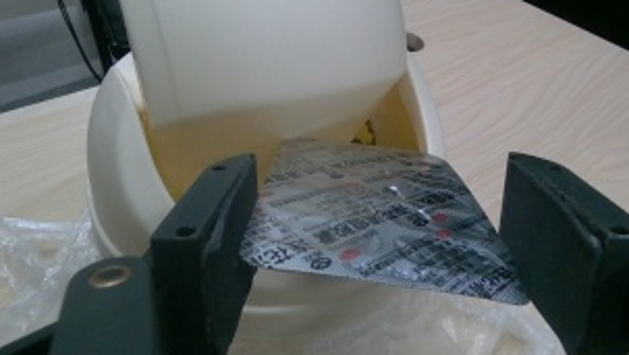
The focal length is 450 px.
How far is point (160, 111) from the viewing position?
0.411 ft

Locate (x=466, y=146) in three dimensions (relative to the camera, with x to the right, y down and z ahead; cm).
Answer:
(13.5, -2.8, 39.5)

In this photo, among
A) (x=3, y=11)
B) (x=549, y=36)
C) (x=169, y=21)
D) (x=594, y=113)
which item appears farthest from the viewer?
(x=3, y=11)

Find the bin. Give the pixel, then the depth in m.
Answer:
[121,167], 0.128 m

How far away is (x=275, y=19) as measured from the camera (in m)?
0.121

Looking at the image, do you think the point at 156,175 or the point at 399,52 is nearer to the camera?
the point at 156,175

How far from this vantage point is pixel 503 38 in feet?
1.774

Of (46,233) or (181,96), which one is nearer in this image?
(181,96)

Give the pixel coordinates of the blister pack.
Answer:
(376, 221)

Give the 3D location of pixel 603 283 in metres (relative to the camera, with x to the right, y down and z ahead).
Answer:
(0.044, 0.016, 0.067)

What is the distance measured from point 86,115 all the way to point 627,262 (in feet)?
1.367

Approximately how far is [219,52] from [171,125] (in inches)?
0.98

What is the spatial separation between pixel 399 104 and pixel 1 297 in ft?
0.850

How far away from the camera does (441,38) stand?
1.732ft

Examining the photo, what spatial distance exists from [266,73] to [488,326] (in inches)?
8.80

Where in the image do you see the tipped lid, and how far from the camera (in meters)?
(256, 11), 0.119 meters

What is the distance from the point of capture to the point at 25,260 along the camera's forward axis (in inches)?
11.38

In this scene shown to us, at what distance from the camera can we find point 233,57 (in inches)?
4.72

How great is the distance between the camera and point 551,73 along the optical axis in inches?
19.22

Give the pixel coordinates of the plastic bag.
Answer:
[397, 353]

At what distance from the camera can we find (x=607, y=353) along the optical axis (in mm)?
71
